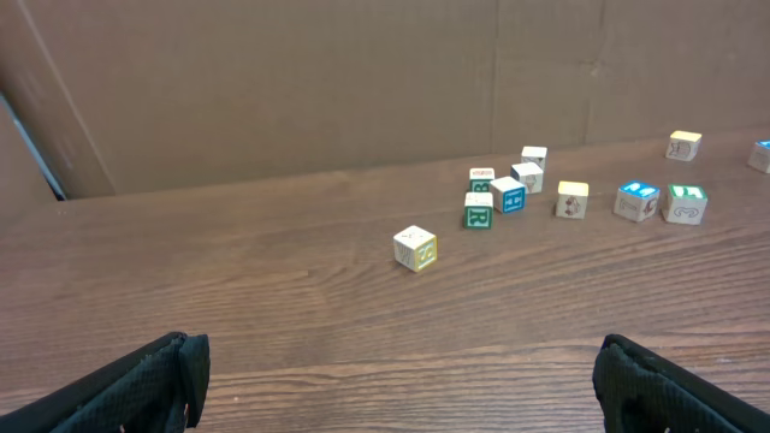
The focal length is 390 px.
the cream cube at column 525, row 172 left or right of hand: Right
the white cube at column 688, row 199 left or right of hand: Right
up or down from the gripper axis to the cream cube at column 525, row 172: Down
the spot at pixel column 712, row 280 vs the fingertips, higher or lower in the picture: Higher
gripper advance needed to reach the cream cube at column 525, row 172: 39 centimetres
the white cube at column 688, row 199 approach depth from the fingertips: 29 centimetres
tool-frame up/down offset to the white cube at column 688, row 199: Down 8 centimetres
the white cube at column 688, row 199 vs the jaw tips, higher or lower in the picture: Higher
